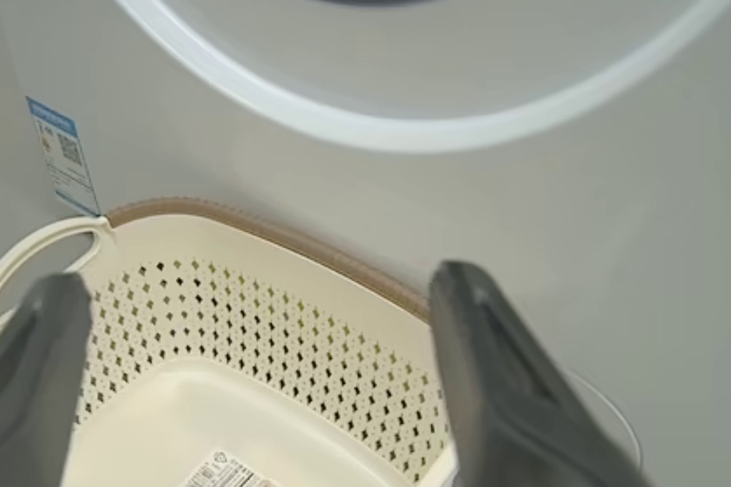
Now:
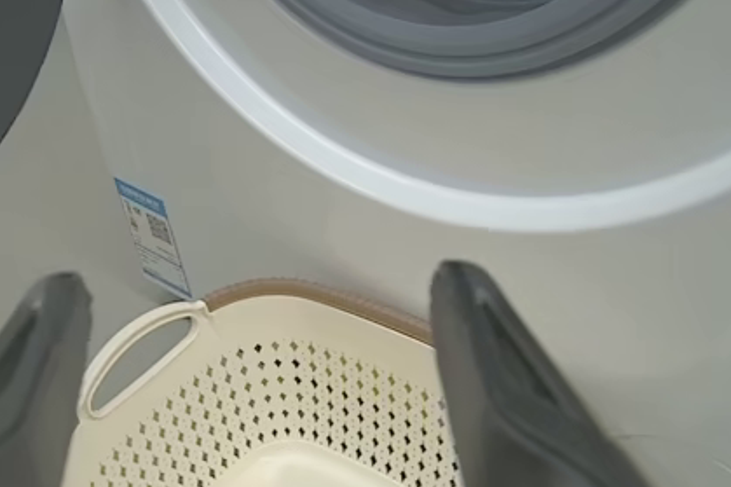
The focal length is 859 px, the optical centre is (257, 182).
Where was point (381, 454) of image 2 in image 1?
[275, 371]
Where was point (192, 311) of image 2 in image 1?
[94, 226]
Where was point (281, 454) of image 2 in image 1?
[181, 370]
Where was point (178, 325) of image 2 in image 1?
[79, 240]
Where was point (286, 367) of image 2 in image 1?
[188, 285]
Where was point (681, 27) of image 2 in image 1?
out of view
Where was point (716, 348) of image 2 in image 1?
[574, 264]
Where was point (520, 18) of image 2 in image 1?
out of view
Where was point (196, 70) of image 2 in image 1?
out of view
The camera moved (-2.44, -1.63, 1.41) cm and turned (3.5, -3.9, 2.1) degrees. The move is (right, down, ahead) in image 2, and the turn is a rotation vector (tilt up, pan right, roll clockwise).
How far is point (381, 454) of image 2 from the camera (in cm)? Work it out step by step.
Same point in image 1: (275, 371)
Lens distortion: small
Corrected for the turn = (275, 371) rotated by (-3.5, 3.9, -2.1) degrees = (342, 426)
Shift in x = 342 - 381 = -39 px
Pixels from centre = 342 - 257 = 85 px
Depth = (focal length * move right - pixels from centre * move ahead) / shift = (859 * (-2.44) - 85 * 1.41) / (-39) = (-2095.96 - 119.85) / (-39) = -2215.81 / (-39) = 56.8 cm
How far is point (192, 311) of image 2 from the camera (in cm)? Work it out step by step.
Same point in image 1: (94, 226)
Lens distortion: small
Corrected for the turn = (94, 226) rotated by (-3.5, 3.9, -2.1) degrees = (156, 283)
Shift in x = 156 - 192 = -36 px
Pixels from centre = 156 - 257 = -101 px
Depth = (focal length * move right - pixels from centre * move ahead) / shift = (859 * (-2.44) - (-101) * 1.41) / (-36) = (-2095.96 - (-142.41)) / (-36) = -1953.55 / (-36) = 54.3 cm
